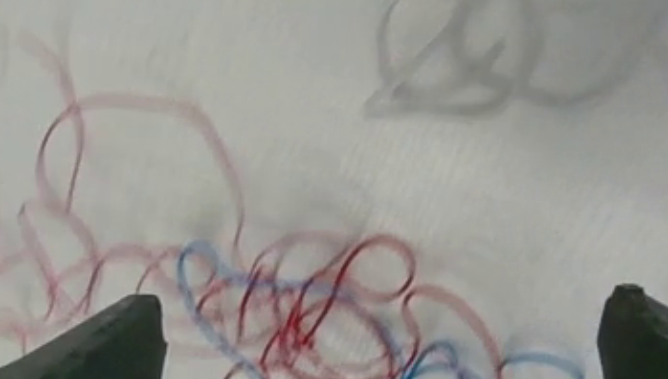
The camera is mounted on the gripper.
What distance is pixel (467,23) from the camera at?
Estimated at 27.5cm.
Work out how far pixel (190,113) is from pixel (467,23).
11.8cm
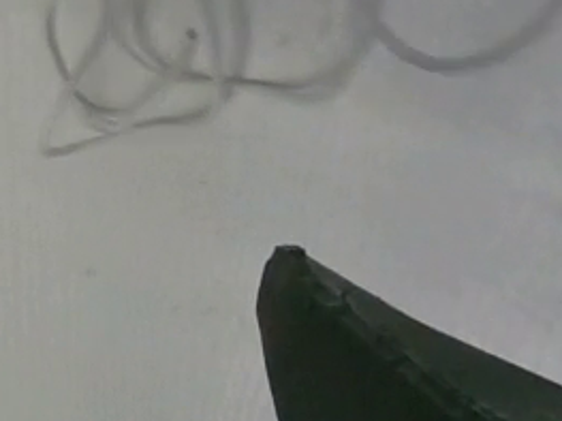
What distance is pixel (103,394) from the camera at?
Estimated at 31.9cm.
Work out how far pixel (556,144) is from pixel (105,208).
12.1cm
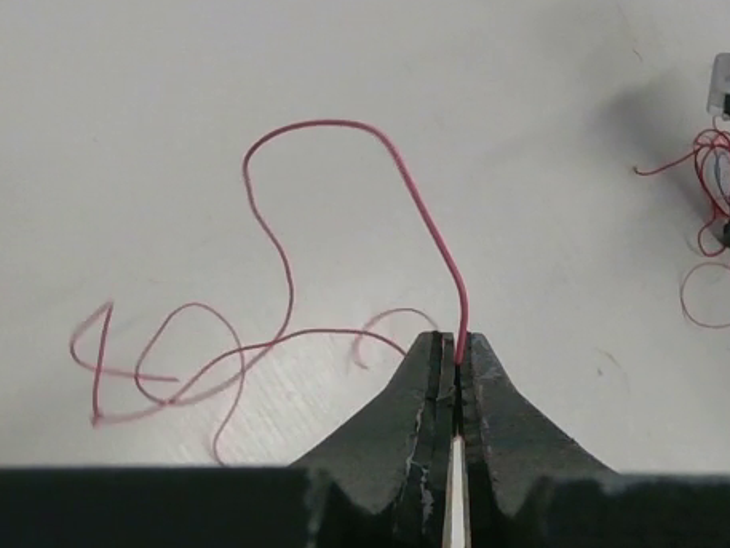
What distance is pixel (299,166) from the camera at?
Estimated at 42.7cm.
Work out how far pixel (3,88) is from pixel (329,127).
17.2cm
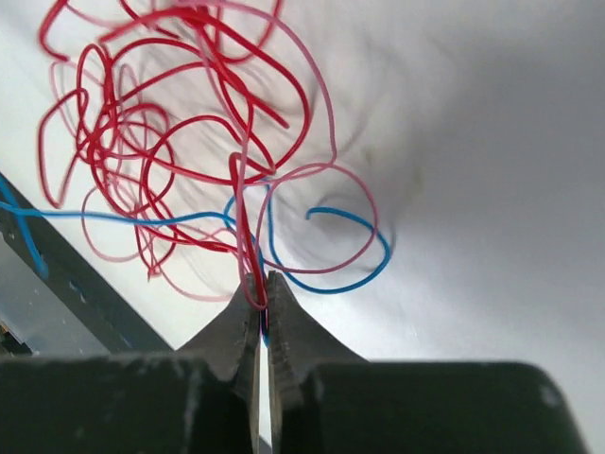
What distance is pixel (265,193) from the camera at?
Estimated at 16.1cm.
Work out how far pixel (216,28) is from pixel (297,357).
11.0cm
